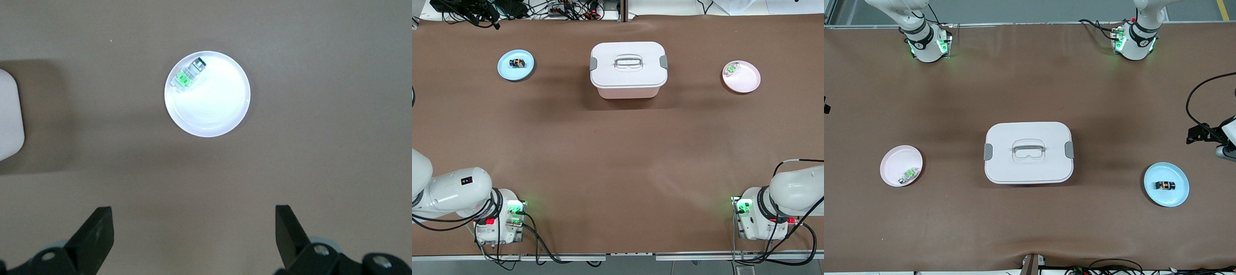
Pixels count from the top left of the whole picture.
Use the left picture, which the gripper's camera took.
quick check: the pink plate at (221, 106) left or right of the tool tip Right
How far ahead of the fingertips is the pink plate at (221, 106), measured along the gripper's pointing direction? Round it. 45 centimetres
